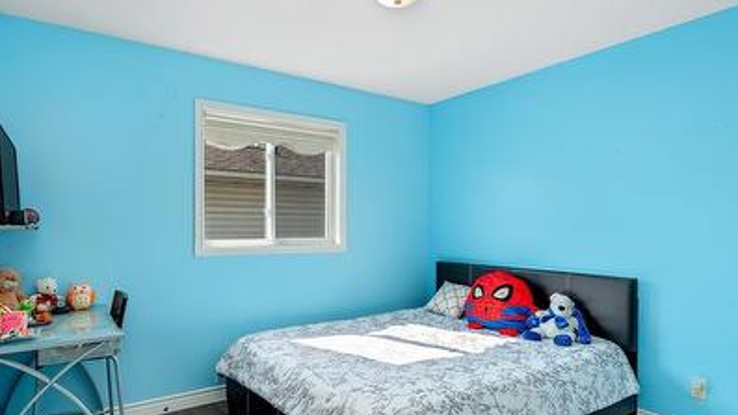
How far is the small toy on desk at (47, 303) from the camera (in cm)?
244.1
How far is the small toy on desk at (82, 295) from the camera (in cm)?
249.0
